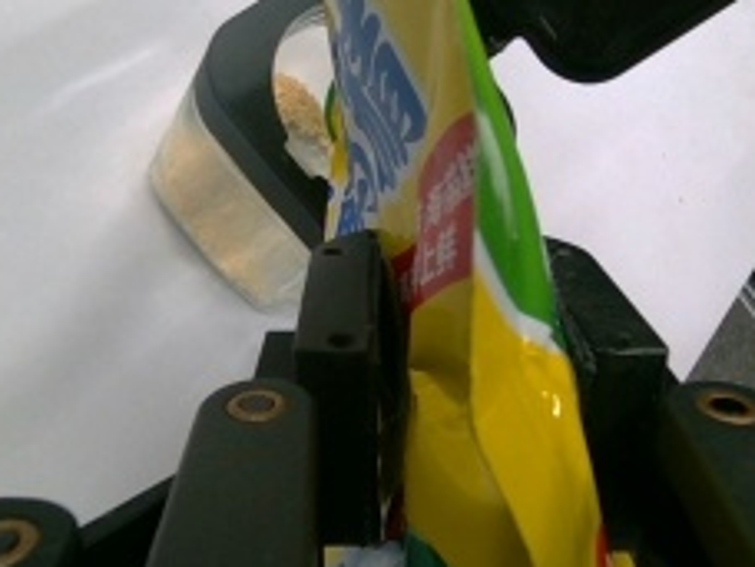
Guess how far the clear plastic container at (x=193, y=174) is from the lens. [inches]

Approximately 8.1 inches.

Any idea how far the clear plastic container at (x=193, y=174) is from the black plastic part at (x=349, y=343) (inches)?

Approximately 5.1 inches.

